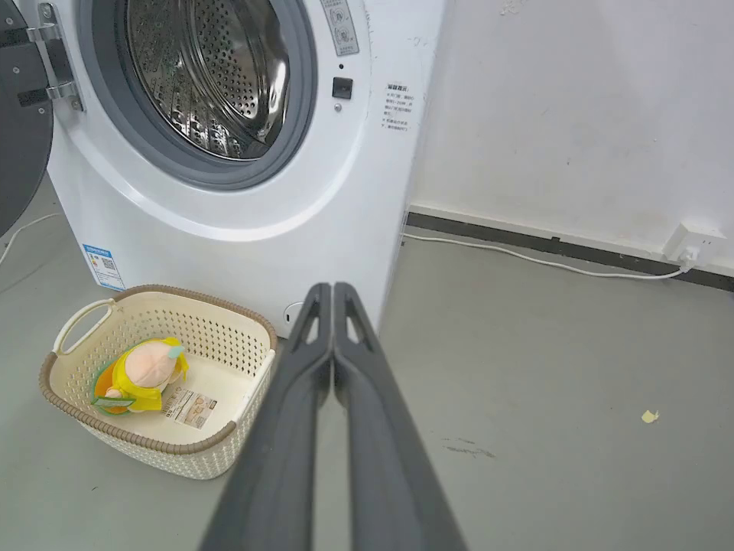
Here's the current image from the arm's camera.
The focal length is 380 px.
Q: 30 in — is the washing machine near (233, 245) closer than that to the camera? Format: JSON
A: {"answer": true}
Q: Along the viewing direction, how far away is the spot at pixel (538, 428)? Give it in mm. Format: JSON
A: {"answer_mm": 668}
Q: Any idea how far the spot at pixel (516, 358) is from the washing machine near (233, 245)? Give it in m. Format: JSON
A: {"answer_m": 0.586}
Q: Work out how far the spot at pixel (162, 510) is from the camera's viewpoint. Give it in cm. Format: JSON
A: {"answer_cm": 47.9}
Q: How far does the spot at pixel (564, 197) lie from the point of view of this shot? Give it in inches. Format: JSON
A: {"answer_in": 38.2}
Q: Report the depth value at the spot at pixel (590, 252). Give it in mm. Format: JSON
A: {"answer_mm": 1039}
